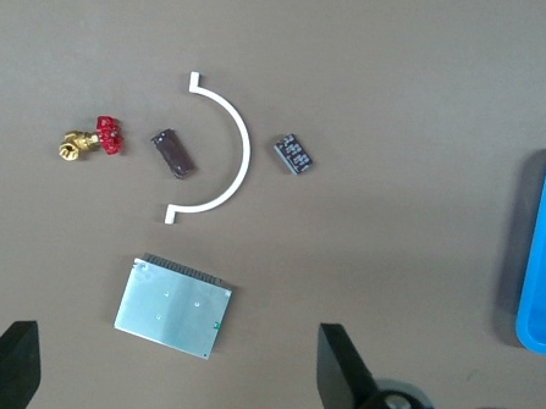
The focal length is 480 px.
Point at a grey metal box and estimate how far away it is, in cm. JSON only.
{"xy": [172, 305], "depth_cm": 60.7}
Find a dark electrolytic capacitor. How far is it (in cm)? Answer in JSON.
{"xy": [170, 147], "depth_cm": 61.2}
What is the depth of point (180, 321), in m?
0.609
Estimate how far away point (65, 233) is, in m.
0.646
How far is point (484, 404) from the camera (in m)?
0.633
